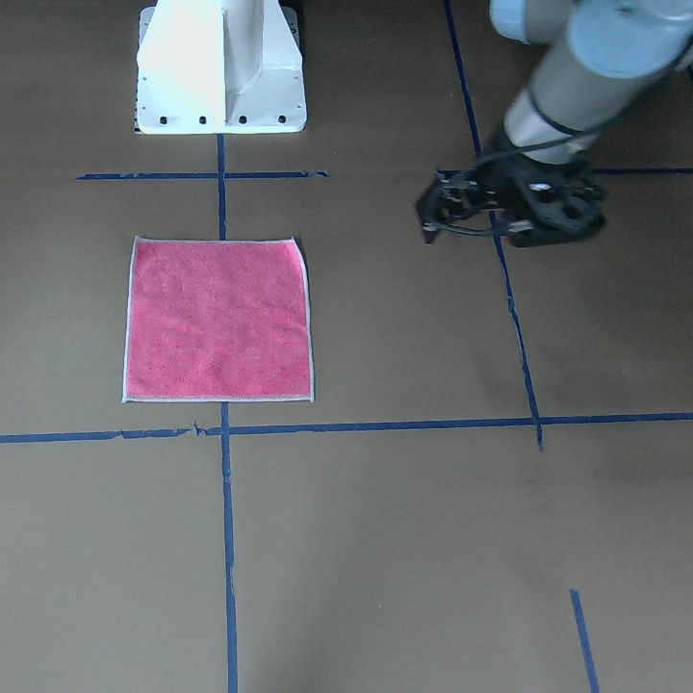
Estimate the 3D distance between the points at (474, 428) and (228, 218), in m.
0.447
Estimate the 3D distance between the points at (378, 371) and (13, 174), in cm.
60.4
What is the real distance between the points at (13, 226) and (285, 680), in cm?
69.3
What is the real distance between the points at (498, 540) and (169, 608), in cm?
39.3
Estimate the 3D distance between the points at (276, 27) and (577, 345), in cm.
64.1
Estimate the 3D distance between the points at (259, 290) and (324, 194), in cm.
19.3
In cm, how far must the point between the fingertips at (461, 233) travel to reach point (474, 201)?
9.2
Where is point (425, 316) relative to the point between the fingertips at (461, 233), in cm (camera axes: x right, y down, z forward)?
-0.6, 8.7, 15.2
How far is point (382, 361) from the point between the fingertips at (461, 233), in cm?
20.3
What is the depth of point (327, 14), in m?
1.137
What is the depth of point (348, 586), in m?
0.766
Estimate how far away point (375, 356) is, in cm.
88.7
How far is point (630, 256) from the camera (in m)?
0.969
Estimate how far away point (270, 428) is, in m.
0.836
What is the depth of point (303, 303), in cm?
91.1
